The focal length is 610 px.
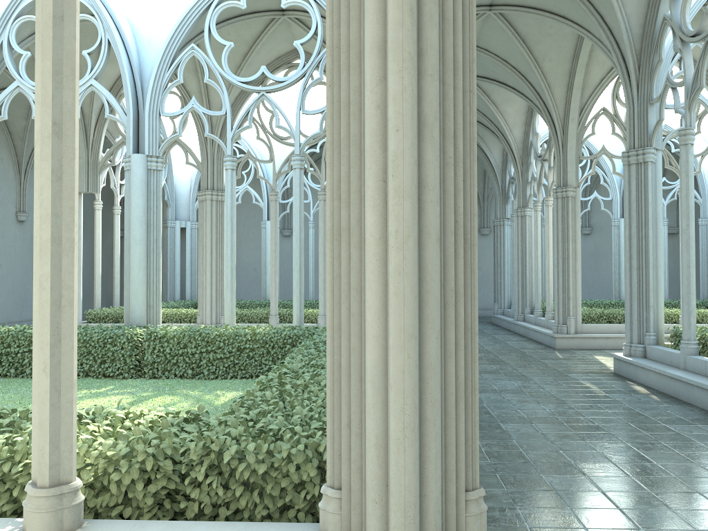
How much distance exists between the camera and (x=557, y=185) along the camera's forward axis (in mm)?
15747

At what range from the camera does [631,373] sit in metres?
10.7

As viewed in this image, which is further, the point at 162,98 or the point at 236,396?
the point at 162,98

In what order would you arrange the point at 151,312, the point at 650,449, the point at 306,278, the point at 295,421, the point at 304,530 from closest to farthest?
the point at 304,530 → the point at 295,421 → the point at 650,449 → the point at 151,312 → the point at 306,278

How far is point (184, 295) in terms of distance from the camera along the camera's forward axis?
2486 cm

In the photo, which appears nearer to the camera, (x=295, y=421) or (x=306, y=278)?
(x=295, y=421)

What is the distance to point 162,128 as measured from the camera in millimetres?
23042

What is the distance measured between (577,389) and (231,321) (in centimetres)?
613

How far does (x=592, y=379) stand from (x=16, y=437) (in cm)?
937

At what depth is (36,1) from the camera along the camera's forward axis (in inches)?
117

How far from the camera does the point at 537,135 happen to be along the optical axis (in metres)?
18.7

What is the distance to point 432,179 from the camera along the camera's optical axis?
266 cm

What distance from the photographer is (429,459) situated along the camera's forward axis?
2624 millimetres

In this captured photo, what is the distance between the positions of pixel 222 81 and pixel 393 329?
32.7 feet

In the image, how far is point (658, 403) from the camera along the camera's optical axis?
28.3 feet

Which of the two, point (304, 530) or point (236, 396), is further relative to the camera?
point (236, 396)

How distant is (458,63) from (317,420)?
233 cm

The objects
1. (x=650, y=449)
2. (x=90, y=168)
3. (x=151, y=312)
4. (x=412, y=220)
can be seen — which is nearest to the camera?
(x=412, y=220)

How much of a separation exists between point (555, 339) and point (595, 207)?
14837 millimetres

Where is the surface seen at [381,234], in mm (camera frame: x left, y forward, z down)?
(-118, 2654, -136)

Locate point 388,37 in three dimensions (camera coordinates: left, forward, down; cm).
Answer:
(-15, 263, -98)

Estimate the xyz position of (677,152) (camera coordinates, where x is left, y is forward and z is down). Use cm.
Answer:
(-1310, 2480, -457)

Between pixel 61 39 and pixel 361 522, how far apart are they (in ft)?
8.69
